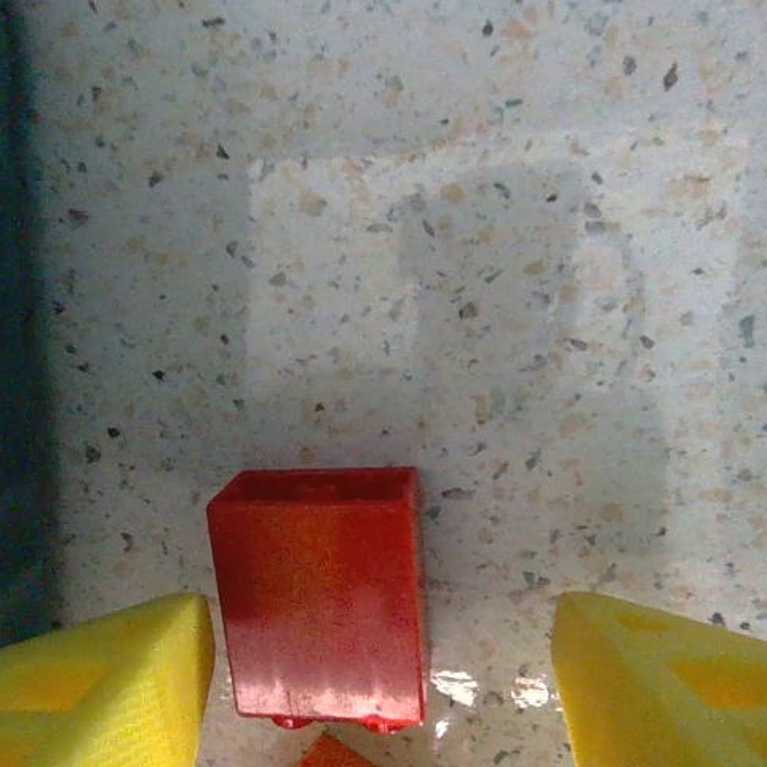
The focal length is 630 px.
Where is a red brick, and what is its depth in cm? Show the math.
Location: (321, 592)
Endpoints: (312, 471), (322, 722)
Apparent size = sqrt((322 - 312)**2 + (722 - 471)**2) = 251 px
True size ~ 4.0 cm
Depth = focal length * true size / apparent size = 630 * 4.0 / 251 = 10.0 cm
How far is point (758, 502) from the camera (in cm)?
9.7
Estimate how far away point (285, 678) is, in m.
0.100
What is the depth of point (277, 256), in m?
0.101
